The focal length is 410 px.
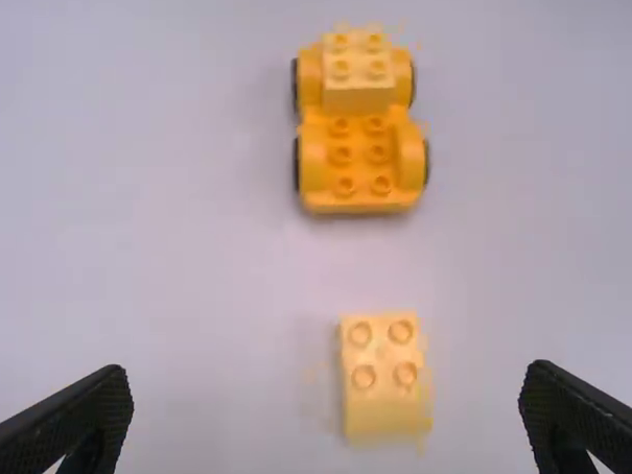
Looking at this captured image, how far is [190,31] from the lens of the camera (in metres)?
0.241

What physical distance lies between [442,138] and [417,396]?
13.4cm

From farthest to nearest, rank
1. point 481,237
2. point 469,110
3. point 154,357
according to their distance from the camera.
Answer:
point 469,110 > point 481,237 > point 154,357

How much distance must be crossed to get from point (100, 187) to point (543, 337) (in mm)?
222

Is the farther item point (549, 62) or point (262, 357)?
point (549, 62)

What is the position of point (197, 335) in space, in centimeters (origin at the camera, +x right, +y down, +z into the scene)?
(-5.1, 4.3, 17.8)

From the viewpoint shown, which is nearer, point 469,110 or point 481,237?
point 481,237

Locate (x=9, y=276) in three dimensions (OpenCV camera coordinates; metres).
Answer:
(-0.139, 0.018, 0.187)

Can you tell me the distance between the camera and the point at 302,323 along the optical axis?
18.1 cm

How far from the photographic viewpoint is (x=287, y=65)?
233mm

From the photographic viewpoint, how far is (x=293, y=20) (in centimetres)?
24.6

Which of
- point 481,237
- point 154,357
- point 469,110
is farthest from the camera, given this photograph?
point 469,110

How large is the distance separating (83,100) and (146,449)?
0.180 m

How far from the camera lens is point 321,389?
0.559 feet

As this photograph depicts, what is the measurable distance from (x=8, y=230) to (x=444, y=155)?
218mm

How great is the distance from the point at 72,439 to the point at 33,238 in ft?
0.500

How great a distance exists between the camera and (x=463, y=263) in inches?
7.54

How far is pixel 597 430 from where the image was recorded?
69 mm

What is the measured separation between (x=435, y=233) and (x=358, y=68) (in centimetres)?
8.5

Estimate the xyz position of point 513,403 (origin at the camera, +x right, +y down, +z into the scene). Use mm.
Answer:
(83, 70, 169)

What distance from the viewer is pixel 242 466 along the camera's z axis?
6.29 inches

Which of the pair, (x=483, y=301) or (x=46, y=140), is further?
(x=46, y=140)

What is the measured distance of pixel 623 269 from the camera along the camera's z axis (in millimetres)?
191
